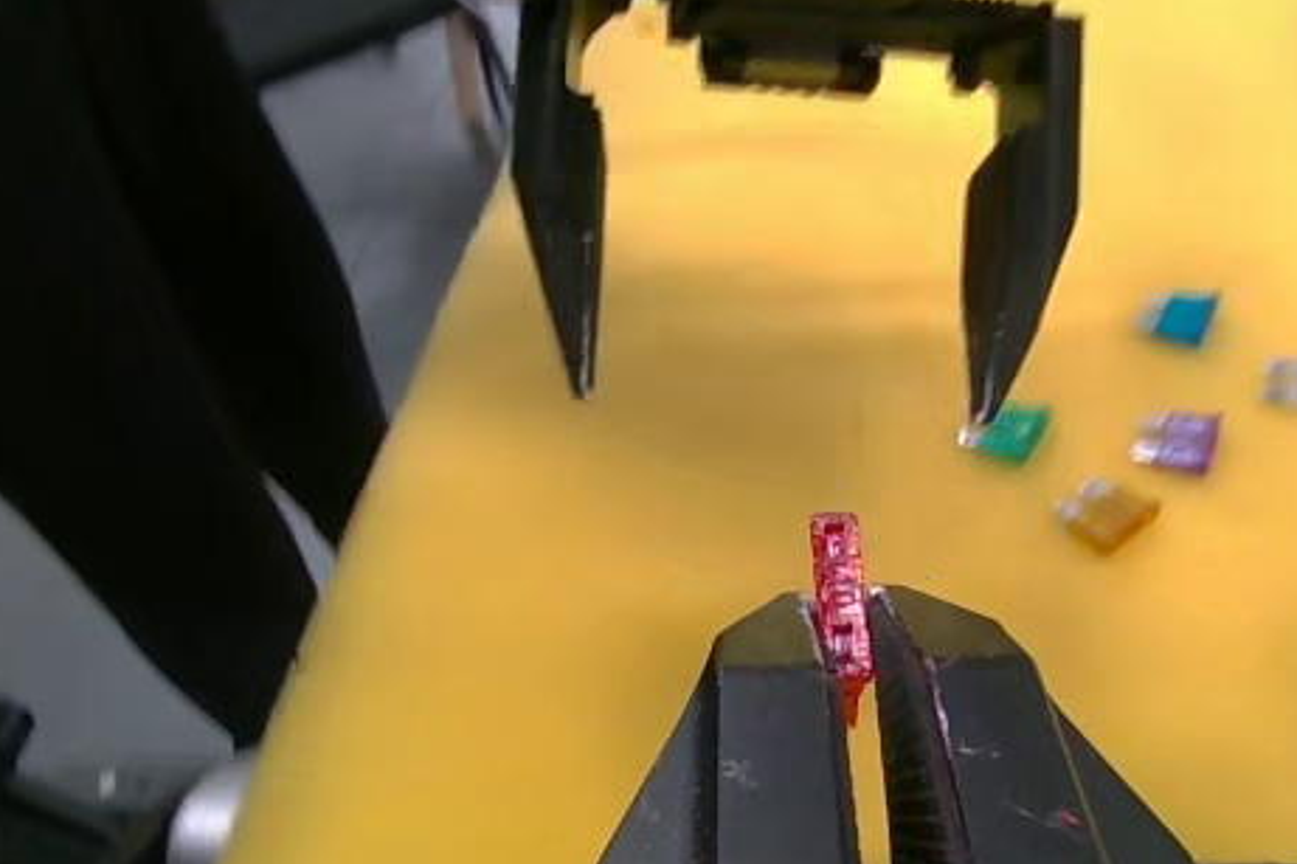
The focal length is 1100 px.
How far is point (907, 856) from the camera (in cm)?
7.6
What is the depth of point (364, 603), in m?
0.272
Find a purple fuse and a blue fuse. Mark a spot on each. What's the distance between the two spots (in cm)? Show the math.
Purple fuse: pixel (1177, 440), depth ≈ 27.0 cm
Blue fuse: pixel (1183, 316), depth ≈ 29.9 cm
Offset across the image ≈ 3.9 cm
Depth offset = 29.9 - 27.0 = 2.9 cm
Distance = √(offset across the image² + depth offset²) = √(3.9² + 2.9²) = 4.9 cm
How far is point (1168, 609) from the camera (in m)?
0.243
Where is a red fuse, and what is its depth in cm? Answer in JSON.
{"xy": [834, 569], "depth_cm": 10.4}
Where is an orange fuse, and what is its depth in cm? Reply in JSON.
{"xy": [1104, 510], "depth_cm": 25.8}
